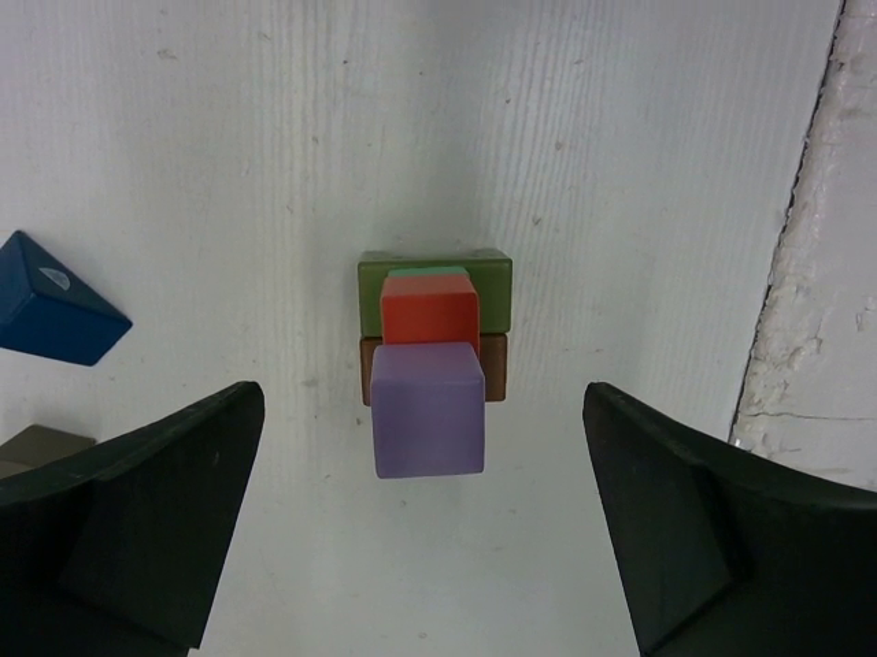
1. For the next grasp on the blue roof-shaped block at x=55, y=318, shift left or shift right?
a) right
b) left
b)
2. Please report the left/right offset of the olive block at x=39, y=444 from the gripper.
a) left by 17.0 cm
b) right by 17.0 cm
a)
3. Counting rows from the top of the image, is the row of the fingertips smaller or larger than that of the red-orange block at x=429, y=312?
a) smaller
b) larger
b)
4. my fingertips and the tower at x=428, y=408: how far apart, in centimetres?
0.6 cm
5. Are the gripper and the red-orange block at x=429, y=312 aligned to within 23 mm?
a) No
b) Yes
b)
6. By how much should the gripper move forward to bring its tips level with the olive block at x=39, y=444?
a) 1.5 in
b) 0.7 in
a)
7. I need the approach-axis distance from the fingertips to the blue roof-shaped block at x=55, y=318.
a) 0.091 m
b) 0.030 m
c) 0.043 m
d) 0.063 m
d)
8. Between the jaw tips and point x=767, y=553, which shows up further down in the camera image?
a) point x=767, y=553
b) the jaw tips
a)
